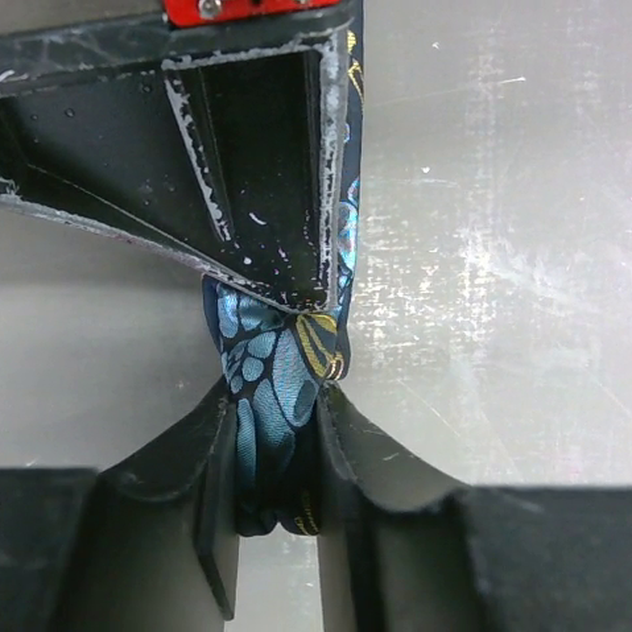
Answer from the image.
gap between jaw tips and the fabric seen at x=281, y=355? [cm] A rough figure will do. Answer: Around 3 centimetres, I'd say.
